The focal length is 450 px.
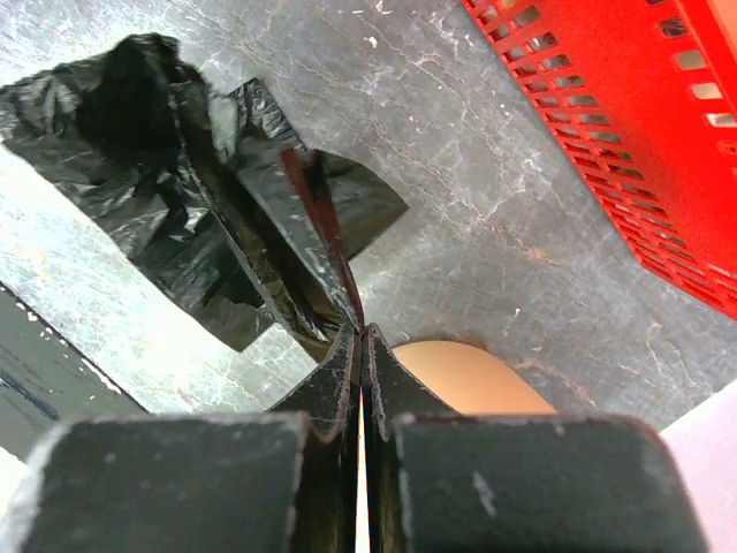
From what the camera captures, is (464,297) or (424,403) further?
(464,297)

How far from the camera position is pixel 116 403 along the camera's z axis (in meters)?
0.402

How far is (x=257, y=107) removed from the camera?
1.138 ft

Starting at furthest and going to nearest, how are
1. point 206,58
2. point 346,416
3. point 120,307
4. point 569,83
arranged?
point 120,307 → point 206,58 → point 569,83 → point 346,416

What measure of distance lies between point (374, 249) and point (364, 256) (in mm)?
11

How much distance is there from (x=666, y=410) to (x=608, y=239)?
21.7cm

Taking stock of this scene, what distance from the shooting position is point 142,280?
37.5 centimetres

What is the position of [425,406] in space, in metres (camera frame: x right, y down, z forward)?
(0.011, 0.023, 0.082)

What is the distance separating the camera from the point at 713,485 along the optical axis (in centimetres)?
48.1

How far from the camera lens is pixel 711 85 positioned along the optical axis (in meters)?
0.185

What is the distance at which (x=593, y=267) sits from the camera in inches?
16.76

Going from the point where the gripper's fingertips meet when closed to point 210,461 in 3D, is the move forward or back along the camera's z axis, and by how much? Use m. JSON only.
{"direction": "back", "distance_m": 0.118}

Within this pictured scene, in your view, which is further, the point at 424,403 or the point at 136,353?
the point at 136,353

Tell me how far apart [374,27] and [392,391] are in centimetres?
33.3

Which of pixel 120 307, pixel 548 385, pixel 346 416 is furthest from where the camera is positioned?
pixel 548 385

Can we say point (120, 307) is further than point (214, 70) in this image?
Yes

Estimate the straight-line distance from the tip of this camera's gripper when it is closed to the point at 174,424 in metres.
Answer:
0.117

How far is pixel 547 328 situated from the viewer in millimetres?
438

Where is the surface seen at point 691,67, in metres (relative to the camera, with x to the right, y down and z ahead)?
(0.136, -0.088, 0.186)

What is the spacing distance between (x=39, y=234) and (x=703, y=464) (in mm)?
713

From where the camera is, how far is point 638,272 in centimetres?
43.3

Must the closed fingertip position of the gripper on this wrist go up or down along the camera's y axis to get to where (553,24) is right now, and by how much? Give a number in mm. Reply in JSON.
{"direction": "up", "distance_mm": 158}

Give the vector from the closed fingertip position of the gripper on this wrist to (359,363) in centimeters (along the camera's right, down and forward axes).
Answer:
(0.1, 0.3, -4.1)

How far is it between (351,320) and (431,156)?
0.277 meters

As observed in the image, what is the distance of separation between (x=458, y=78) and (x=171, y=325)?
31.7 centimetres

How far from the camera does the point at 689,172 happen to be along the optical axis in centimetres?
23.9

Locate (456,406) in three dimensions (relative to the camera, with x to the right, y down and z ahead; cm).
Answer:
(5.9, 8.4, 29.7)
